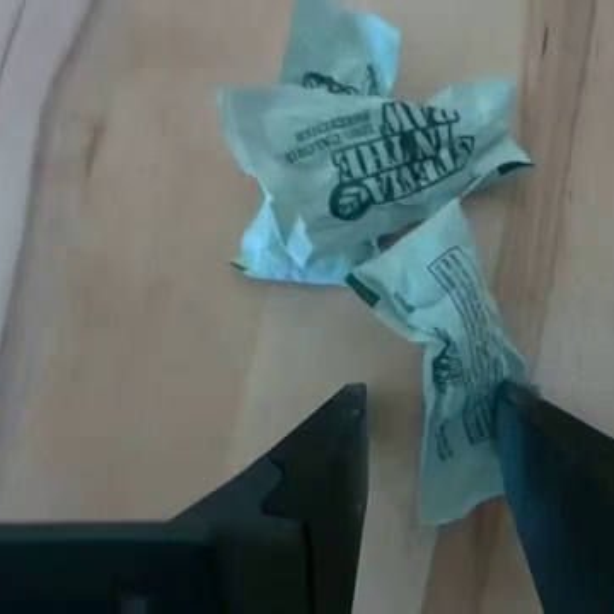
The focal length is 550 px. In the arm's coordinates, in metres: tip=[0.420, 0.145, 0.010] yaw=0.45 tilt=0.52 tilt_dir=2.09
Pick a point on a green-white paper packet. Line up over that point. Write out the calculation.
Green-white paper packet: pixel (420, 283)
Where the gripper would land: (436, 408)
Offset right in the image ~ -0.003 m
Offset up in the image ~ 0.021 m
Image right, in the arm's axes = (cos(yaw), sin(yaw)) = (cos(0.45), sin(0.45)) = (0.900, 0.435)
Image up, in the arm's axes = (-sin(yaw), cos(yaw)) = (-0.435, 0.900)
Move = offset right * image right + offset up * image up = -0.003 * (0.900, 0.435) + 0.021 * (-0.435, 0.900) = (-0.012, 0.018) m
Goal = tip + move = (0.420, 0.145) + (-0.012, 0.018) = (0.408, 0.163) m
Length of the move = sqrt((-0.012)**2 + 0.018**2) = 0.022 m
Already lined up (within 0.02 m)? 0.022 >= 0.02, so no
